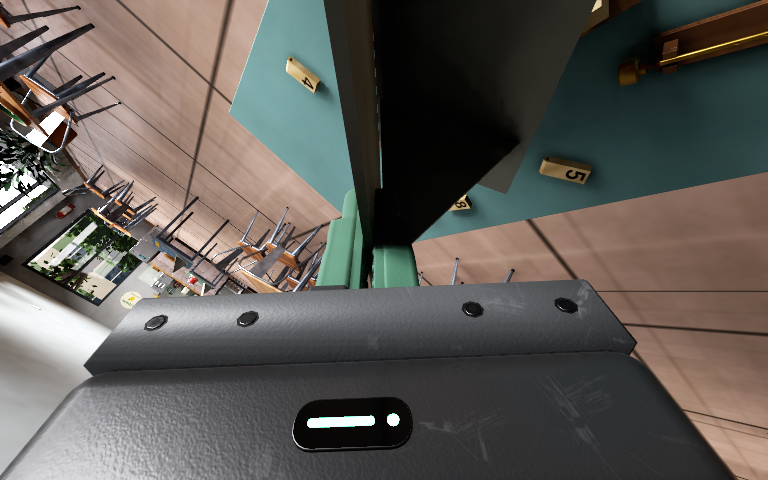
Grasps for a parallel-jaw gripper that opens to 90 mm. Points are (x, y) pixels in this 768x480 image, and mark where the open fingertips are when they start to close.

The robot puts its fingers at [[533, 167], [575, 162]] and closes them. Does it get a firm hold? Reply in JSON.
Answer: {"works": false, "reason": "finger_hits_object"}

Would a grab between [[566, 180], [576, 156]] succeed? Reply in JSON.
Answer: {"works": true}

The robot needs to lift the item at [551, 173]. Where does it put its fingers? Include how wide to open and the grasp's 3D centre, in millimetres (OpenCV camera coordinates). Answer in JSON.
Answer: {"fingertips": [[554, 180], [576, 153]], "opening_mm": 66, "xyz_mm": [299, -119, 528]}

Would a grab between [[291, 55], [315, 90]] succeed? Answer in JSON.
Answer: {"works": false, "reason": "slips"}

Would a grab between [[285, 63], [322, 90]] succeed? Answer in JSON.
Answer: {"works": true}

